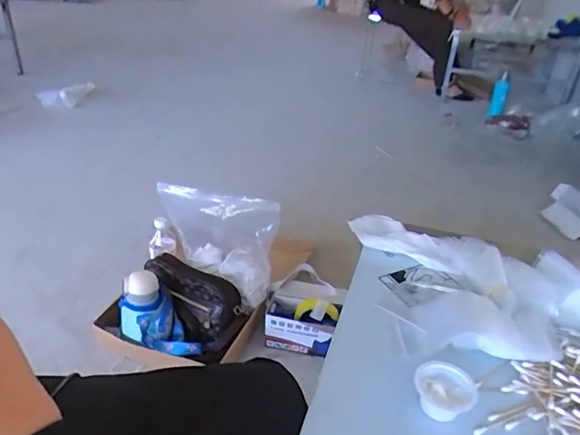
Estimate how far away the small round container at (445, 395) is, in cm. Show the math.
Opposite edges: (416, 391), (477, 391)
Actual size ≈ 5.6 cm
Size in the image = 477 − 416 = 61 px
Focal length ≈ 450 px
Distance = focal length × actual size ÷ size in the image = 450 × 5.6 ÷ 61 = 41.3 cm
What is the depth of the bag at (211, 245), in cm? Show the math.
Opposite edges: (157, 191), (280, 211)
Actual size ≈ 29.7 cm
Size in the image = √((280 − 157)² + (211 − 191)²) = 125 px
Distance = focal length × actual size ÷ size in the image = 450 × 29.7 ÷ 125 = 106.9 cm
